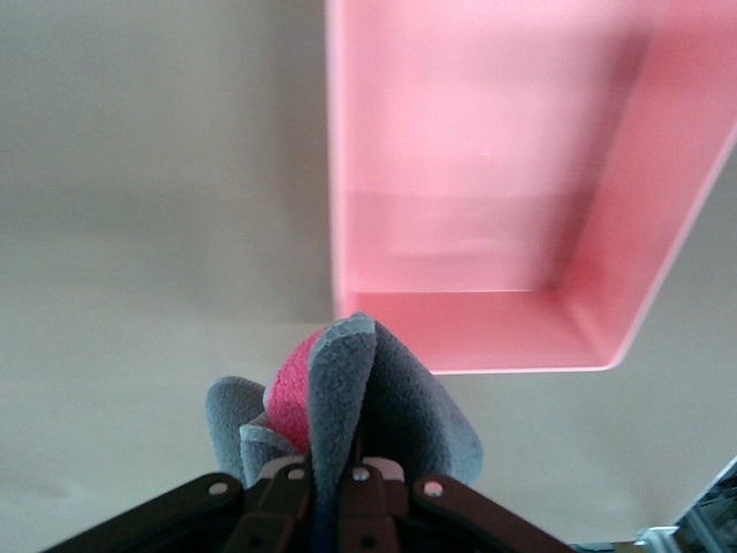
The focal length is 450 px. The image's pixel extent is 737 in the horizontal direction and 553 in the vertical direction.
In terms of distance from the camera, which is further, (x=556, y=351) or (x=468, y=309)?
(x=468, y=309)

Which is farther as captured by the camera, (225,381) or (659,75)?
(659,75)

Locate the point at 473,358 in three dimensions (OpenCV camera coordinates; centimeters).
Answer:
(8.9, 7.0, 38.6)

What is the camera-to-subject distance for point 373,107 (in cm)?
34.0

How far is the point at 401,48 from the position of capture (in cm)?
31.6

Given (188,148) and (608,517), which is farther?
(608,517)

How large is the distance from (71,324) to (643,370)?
0.65m

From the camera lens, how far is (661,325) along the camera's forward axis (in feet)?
1.64

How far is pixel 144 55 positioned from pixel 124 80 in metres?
0.02

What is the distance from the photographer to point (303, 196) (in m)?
0.38

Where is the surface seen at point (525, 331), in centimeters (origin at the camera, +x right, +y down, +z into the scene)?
(14.4, 4.9, 41.4)

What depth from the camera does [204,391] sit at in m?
0.52

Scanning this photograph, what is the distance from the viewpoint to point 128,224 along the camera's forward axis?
38.6 centimetres

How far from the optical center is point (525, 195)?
1.285 ft

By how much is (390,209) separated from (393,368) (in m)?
0.26

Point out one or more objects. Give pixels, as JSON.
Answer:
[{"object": "cloth", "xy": [369, 392]}]

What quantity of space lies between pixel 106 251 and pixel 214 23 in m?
0.22

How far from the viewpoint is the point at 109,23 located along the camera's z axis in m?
0.30
